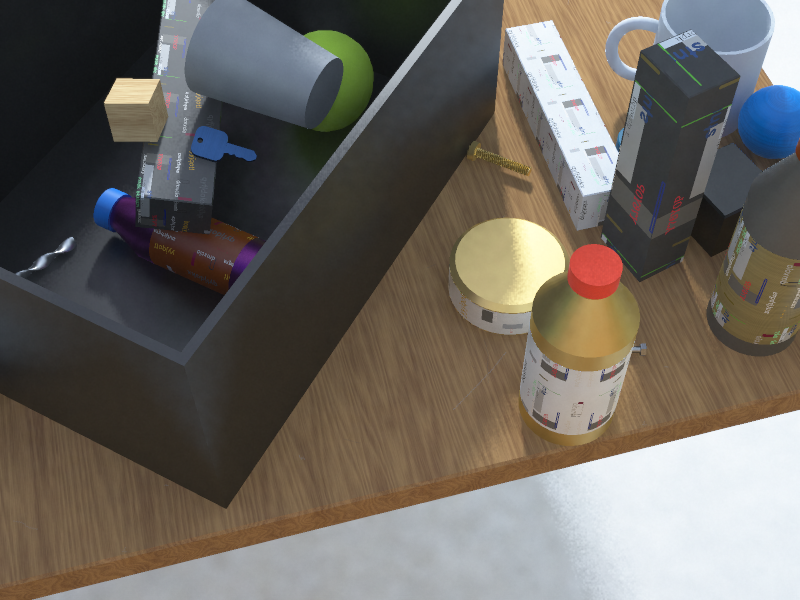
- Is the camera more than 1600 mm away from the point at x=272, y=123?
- Nope.
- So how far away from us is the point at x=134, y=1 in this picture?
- Approx. 940 mm.
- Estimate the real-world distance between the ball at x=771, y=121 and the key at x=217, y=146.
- Approx. 414 mm.
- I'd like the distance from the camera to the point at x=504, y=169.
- Approx. 905 mm.
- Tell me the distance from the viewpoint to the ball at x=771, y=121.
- Approx. 868 mm.
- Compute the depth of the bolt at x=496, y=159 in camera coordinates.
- Approx. 898 mm.
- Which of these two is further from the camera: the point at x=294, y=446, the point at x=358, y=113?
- The point at x=358, y=113.
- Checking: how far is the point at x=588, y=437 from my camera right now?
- Approx. 756 mm.
